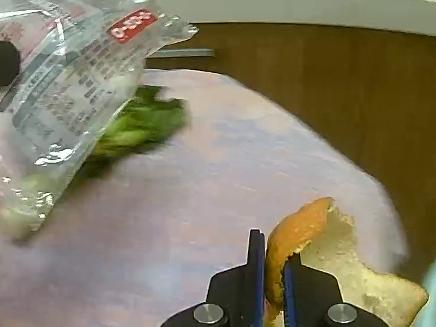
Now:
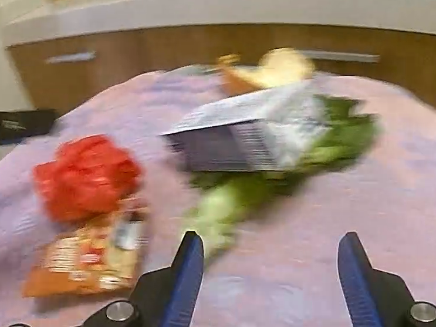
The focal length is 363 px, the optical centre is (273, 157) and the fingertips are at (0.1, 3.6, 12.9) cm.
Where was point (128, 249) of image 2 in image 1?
out of view
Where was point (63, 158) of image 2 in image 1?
out of view
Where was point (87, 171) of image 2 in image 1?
out of view
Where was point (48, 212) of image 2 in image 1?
out of view
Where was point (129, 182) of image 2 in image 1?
out of view
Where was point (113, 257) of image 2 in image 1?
out of view
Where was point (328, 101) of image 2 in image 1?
[136, 90]
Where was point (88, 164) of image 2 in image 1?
out of view
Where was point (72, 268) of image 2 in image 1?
out of view
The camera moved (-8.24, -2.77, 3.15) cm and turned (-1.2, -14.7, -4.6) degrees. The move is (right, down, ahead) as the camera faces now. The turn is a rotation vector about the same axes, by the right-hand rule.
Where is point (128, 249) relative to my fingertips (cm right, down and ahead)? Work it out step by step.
Same point in image 1: out of view, so can't triangulate
Estimated depth ≈ 23.0 cm
Right of the camera ≈ -10.0 cm
Down from the camera ≈ 6.4 cm
Offset = (right, down, depth) - fingertips = (-10.0, 6.4, 23.0) - (0.1, 3.6, 12.9) = (-10.1, 2.8, 10.1) cm
Between the fingers? no
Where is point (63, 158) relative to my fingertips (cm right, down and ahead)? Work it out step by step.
Same point in image 1: out of view, so can't triangulate
Estimated depth ≈ 26.0 cm
Right of the camera ≈ -17.1 cm
Down from the camera ≈ 0.1 cm
Offset = (right, down, depth) - fingertips = (-17.1, 0.1, 26.0) - (0.1, 3.6, 12.9) = (-17.2, -3.5, 13.1) cm
Between the fingers? no
